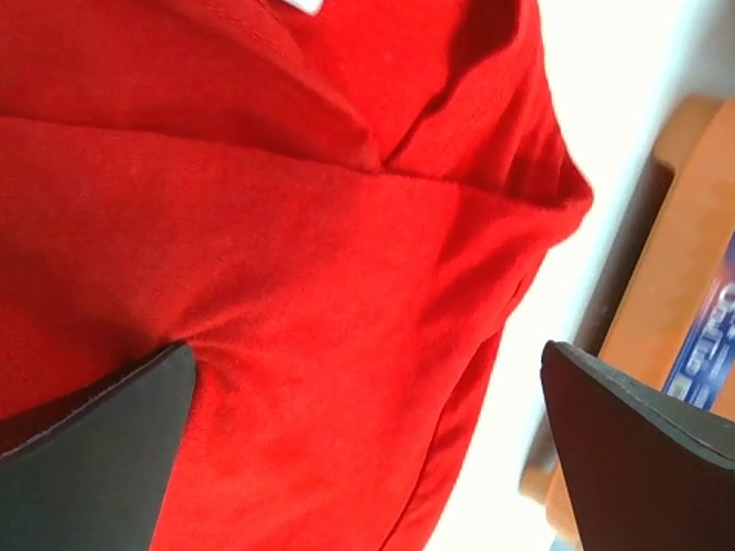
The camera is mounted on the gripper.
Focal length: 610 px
**Question:** camera to the spot at pixel [403, 525] distance pls
(in millimeters) No need to be exact. Spell it out.
**Answer:** Two hundred fifty-three millimetres.

**Question:** distance between the spot at pixel [403, 525] and the spot at pixel [419, 210] in millimeters? No need to be exact. Spell it out.
**Answer:** One hundred forty-one millimetres.

**Question:** What's the z-distance of the spot at pixel [352, 350] from the camera in millimeters? No need to be exact. Spell it out.
**Answer:** One hundred ninety-two millimetres.

**Question:** The spot at pixel [488, 154] is it farther from camera than the spot at pixel [100, 410]? (Y/N)
**Answer:** Y.

**Question:** distance from camera to the spot at pixel [419, 210] in millimeters? No need to be exact. Spell it out.
**Answer:** One hundred ninety-one millimetres.

